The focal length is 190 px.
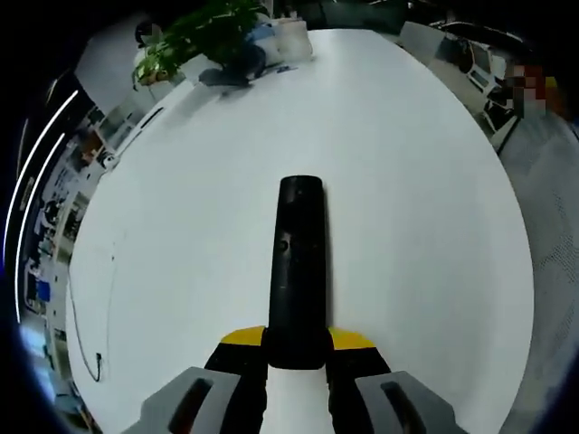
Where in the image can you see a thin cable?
[79,332]

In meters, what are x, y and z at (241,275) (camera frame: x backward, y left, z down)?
(-0.154, 0.050, 0.037)

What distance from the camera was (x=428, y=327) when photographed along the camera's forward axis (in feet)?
0.350

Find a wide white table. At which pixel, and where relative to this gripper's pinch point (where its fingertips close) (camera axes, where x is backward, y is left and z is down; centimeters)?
(407, 181), offset (-3.3, -10.5, -9.9)

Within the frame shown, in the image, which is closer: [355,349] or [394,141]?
[355,349]

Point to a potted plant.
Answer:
[204,36]

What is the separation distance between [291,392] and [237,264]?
0.385 ft

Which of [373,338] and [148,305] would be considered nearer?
[373,338]

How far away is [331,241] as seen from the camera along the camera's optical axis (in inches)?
5.90

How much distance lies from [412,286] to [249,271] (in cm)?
13.2

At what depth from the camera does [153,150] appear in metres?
0.308

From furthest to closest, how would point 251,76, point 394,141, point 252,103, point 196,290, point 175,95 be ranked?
point 175,95 > point 251,76 > point 252,103 > point 394,141 > point 196,290

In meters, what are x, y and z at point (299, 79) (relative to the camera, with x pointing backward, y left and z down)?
(-0.285, 0.000, -0.299)

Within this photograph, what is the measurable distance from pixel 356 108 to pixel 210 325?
0.305 m

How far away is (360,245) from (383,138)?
0.431 feet

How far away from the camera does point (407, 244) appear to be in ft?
0.445

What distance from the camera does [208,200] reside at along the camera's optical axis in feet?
0.643

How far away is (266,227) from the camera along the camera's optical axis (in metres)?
0.167

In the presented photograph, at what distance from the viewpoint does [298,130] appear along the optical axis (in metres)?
0.212

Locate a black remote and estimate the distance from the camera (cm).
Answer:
(297,271), 11.9 cm

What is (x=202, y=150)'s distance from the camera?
24.3cm
